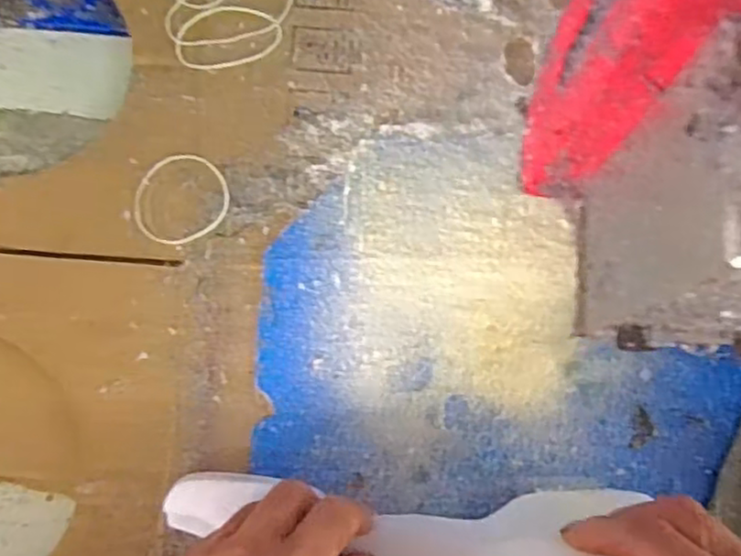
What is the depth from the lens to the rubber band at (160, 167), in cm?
40.9
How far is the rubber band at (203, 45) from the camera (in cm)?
43.1
